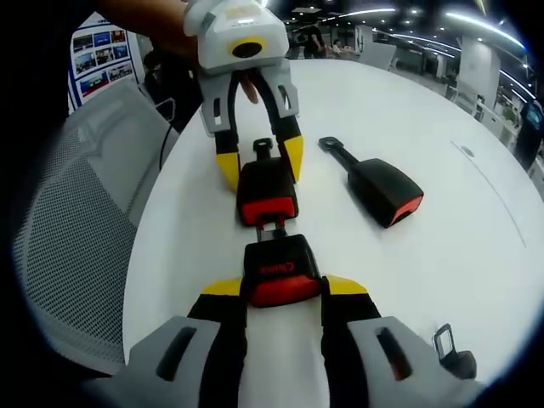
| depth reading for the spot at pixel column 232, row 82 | 14.6 cm |
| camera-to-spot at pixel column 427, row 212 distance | 14.6 cm |
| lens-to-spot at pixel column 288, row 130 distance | 17.2 cm |
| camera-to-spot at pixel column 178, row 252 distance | 15.0 cm |
